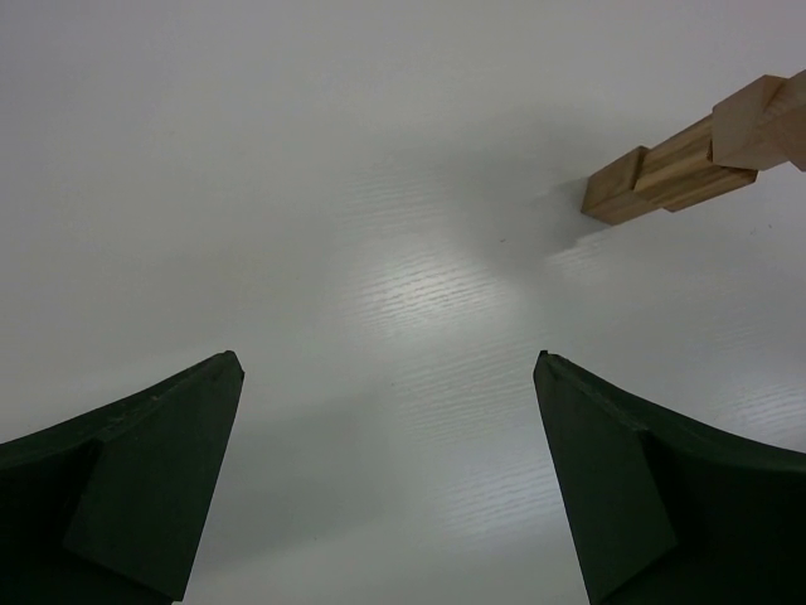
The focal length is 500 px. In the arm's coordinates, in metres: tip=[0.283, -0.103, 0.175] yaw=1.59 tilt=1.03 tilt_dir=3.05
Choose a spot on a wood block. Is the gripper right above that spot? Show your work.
Wood block: at (611, 202)
Where the gripper would land: (350, 371)
Gap right in the picture ≈ 0.166 m
Gap up in the picture ≈ 0.108 m
Picture right, in the arm's axes = (cos(yaw), sin(yaw)) = (cos(1.59), sin(1.59)) = (-0.019, 1.000)
Picture up, in the arm's axes = (-sin(yaw), cos(yaw)) = (-1.000, -0.019)
Move = gap right · picture right + gap up · picture up = 0.166 · (-0.019, 1.000) + 0.108 · (-1.000, -0.019) = (-0.111, 0.164) m
New position = tip + move = (0.283, -0.103) + (-0.111, 0.164) = (0.172, 0.061) m
Distance to move = √((-0.111)² + 0.164²) = 0.198 m
Lined up (within 0.02 m)? 0.198 ≥ 0.02, so no
